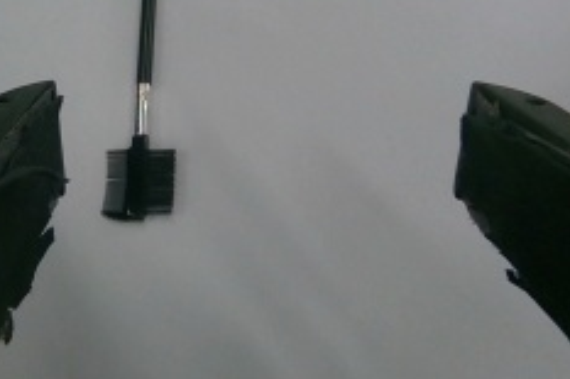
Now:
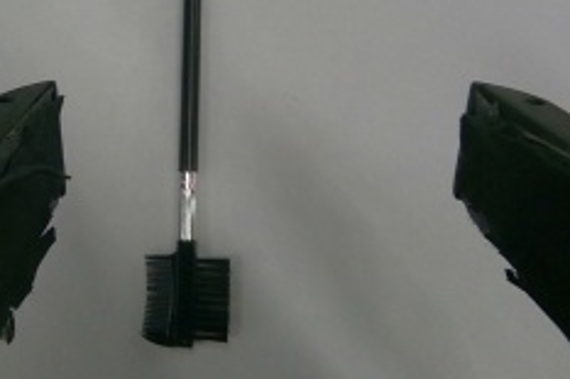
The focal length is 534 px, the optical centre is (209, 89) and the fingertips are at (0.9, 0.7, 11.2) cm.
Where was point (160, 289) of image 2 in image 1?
[117, 176]
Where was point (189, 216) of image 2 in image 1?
[142, 116]
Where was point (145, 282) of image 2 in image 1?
[106, 172]
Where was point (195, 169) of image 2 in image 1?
[149, 81]
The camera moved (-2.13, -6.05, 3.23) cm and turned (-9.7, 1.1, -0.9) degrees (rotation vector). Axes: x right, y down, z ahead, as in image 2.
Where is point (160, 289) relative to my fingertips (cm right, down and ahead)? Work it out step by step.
In image 1: (117, 176)
Lens distortion: small
With the camera's turn undone = (117, 176) rotated by (9.7, -1.1, 0.9) degrees = (107, 83)
Shift in y = 83 - 289 = -206 px
Pixels from centre = 83 - 89 = -6 px
Depth = (focal length · move down - pixels from centre · move ahead) / shift = (534 · (-6.05) - (-6) · 3.23) / (-206) = (-3230.7 - (-19.38)) / (-206) = -3211.32 / (-206) = 15.6 cm
Right of the camera = (x - centre x) · depth / focal length = (160 - 209) · 15.6 / 534 = -1.4 cm
Down from the camera = (y - centre y) · depth / focal length = (289 - 89) · 15.6 / 534 = 5.8 cm
From the fingertips = (right, down, depth) - fingertips = (-1.4, 5.8, 15.6) - (0.9, 0.7, 11.2) = (-2.3, 5.1, 4.4) cm
If I closed now, would that point be between the fingertips? no
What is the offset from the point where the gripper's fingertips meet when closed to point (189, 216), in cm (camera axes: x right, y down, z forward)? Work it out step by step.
In image 1: (142, 116)
Lens distortion: small
With the camera's turn undone = (142, 116) rotated by (9.7, -1.1, 0.9) degrees = (131, 24)
Shift in y = 24 - 216 = -192 px
Pixels from centre = 24 - 89 = -65 px
Depth = (focal length · move down - pixels from centre · move ahead) / shift = (534 · (-6.05) - (-65) · 3.23) / (-192) = (-3230.7 - (-209.95)) / (-192) = -3020.75 / (-192) = 15.7 cm
Right of the camera = (x - centre x) · depth / focal length = (189 - 209) · 15.7 / 534 = -0.6 cm
Down from the camera = (y - centre y) · depth / focal length = (216 - 89) · 15.7 / 534 = 3.7 cm
From the fingertips = (right, down, depth) - fingertips = (-0.6, 3.7, 15.7) - (0.9, 0.7, 11.2) = (-1.5, 3.0, 4.5) cm
If I closed now, would that point be between the fingertips? no
